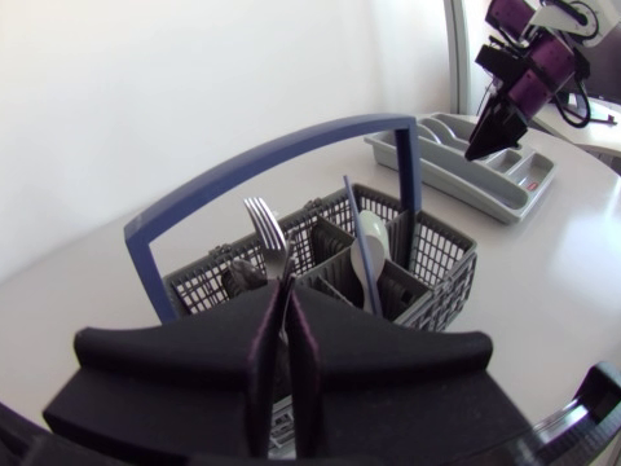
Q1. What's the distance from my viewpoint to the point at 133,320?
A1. It's 332 mm away.

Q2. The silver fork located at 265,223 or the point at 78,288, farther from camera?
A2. Farther: the point at 78,288

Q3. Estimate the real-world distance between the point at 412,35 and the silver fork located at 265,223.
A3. 1118 mm

